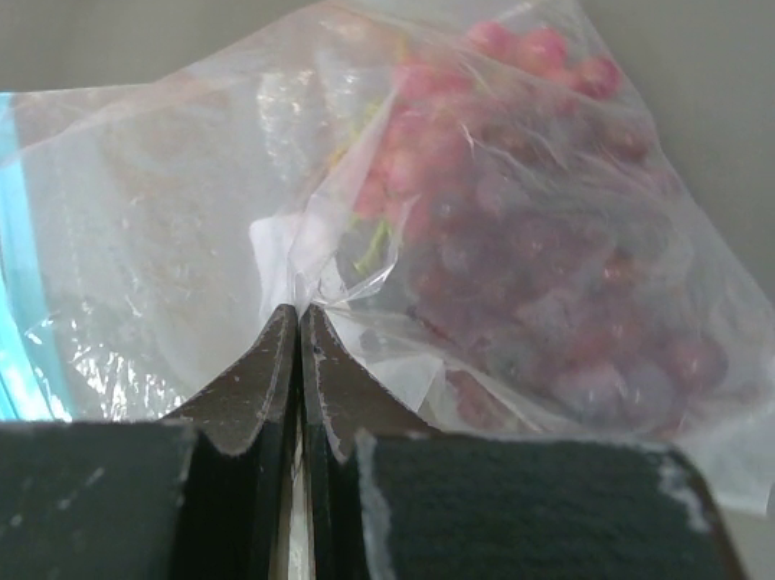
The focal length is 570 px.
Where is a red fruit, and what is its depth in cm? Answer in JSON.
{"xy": [542, 46], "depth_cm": 26.4}
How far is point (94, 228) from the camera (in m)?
0.369
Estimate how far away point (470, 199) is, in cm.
24.5
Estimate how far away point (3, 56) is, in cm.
50.2
